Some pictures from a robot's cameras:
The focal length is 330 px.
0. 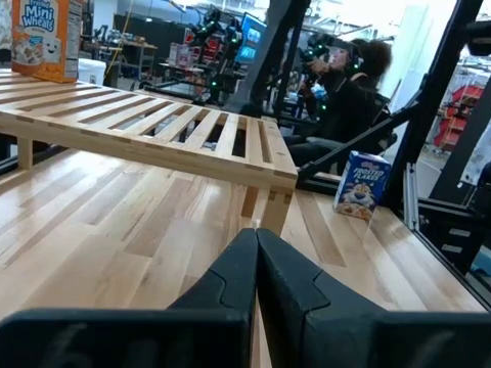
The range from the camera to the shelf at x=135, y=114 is 353 millimeters.
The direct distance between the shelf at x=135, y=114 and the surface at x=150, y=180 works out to 289 millimeters.
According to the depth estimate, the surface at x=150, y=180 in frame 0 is 626 millimeters from the camera.
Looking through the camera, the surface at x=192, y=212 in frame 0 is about 537 millimeters away.
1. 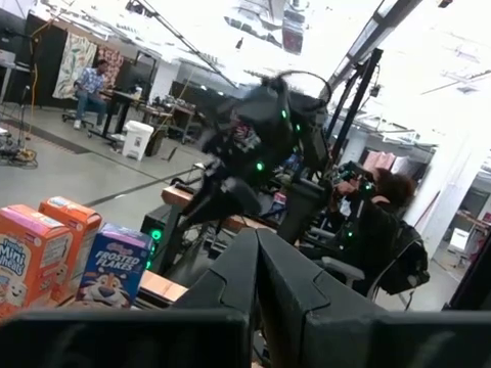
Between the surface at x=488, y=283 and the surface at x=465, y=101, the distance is 4886 millimeters.
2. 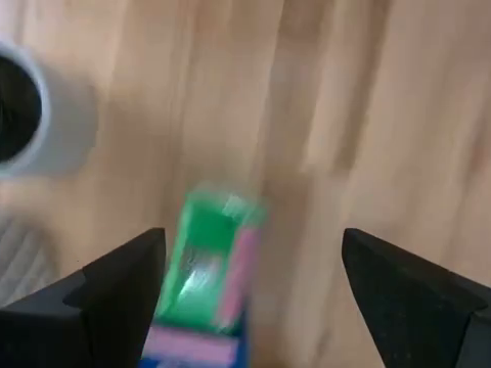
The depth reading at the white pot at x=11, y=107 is 219 millimeters.
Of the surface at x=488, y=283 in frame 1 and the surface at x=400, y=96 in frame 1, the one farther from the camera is the surface at x=400, y=96 in frame 1.
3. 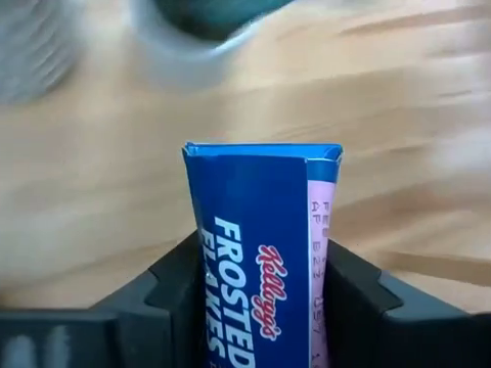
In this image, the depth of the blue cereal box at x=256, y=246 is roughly 71 millimeters.
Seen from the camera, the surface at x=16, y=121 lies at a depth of 254 millimeters.
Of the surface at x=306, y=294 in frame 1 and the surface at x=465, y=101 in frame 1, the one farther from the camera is the surface at x=465, y=101 in frame 1.
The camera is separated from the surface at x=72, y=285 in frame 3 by 256 millimeters.
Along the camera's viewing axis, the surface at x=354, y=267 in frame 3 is 77 millimeters out.
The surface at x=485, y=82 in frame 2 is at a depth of 301 millimeters.
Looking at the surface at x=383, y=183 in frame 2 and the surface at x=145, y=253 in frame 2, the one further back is the surface at x=383, y=183 in frame 2.
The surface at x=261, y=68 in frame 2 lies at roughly 296 millimeters from the camera.
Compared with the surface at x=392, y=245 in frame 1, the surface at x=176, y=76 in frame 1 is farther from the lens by 3129 millimeters.
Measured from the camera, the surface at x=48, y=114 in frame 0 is 278 millimeters away.
